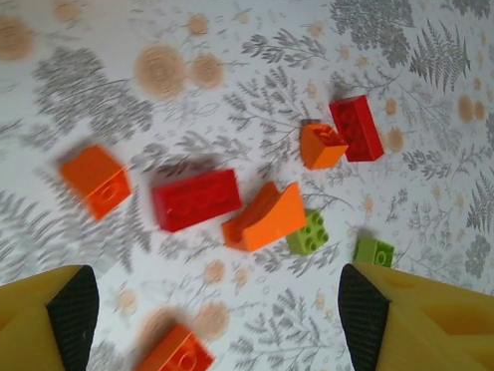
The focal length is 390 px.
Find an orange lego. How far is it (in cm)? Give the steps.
Pixel: (274, 214)
Edge pixels: (223, 235), (301, 197)
Size in the image = √((301 - 223)² + (235 - 197)²) = 87 px
Physical size ≈ 7.1 cm
Distance = focal length × physical size / size in the image = 390 × 7.1 / 87 = 31.8 cm
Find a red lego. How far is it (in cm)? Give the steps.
Pixel: (190, 201)
Edge pixels: (154, 212), (237, 189)
Size in the image = √((237 - 154)² + (212 - 189)²) = 86 px
Physical size ≈ 6.5 cm
Distance = focal length × physical size / size in the image = 390 × 6.5 / 86 = 29.5 cm
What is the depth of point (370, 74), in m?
0.432
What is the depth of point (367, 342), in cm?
7.9
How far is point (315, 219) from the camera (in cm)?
34.0
